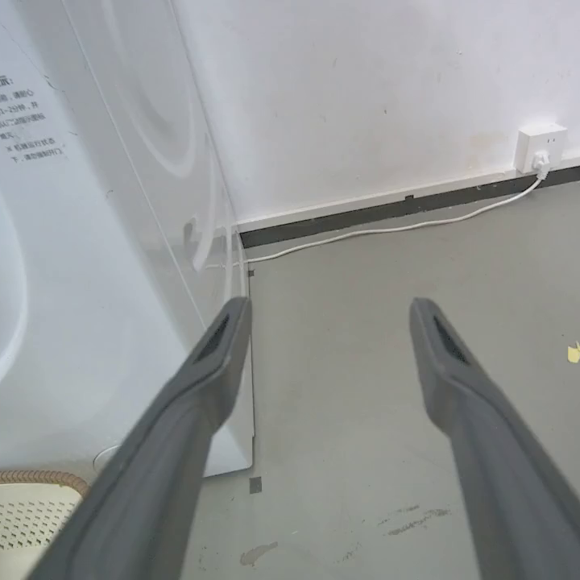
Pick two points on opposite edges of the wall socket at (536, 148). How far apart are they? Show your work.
Actual span ~ 10.2 cm
Edge pixels: (516, 148), (563, 148)
Apparent span = 563 - 516 = 47 px
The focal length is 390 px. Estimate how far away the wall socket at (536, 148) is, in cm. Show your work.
Depth = focal length * actual span / apparent span = 390 * 10.2 / 47 = 84.6 cm
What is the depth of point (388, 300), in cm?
73.2
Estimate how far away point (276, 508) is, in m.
0.489
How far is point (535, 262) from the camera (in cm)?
75.3
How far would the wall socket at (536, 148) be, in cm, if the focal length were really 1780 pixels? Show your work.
Depth = focal length * actual span / apparent span = 1780 * 10.2 / 47 = 386.3 cm
